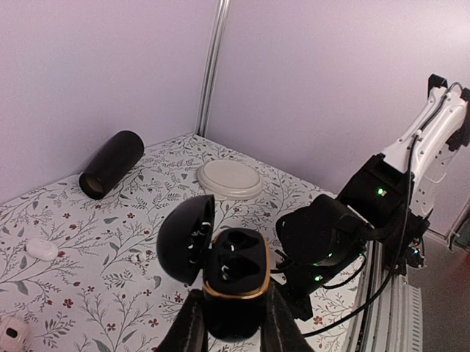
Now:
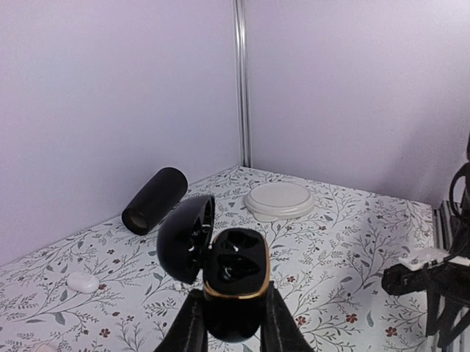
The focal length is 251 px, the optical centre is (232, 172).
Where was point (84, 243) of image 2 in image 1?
[39, 203]
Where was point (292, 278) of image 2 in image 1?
hidden
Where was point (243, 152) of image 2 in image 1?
[200, 120]
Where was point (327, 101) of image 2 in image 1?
[293, 92]
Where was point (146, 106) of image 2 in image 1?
[115, 66]
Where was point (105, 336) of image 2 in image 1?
[68, 306]
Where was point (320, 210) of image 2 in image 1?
[267, 196]
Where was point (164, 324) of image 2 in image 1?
[123, 296]
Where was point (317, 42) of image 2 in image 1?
[299, 34]
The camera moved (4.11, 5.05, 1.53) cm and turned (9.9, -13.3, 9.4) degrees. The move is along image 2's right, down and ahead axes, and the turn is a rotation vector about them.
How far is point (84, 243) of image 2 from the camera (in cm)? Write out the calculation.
In image 1: (39, 203)
Lens distortion: too large to triangulate
Depth by eye ~ 48.7 cm
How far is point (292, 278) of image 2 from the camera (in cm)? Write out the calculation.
In image 1: hidden, so can't triangulate
Depth by eye ~ 38.2 cm
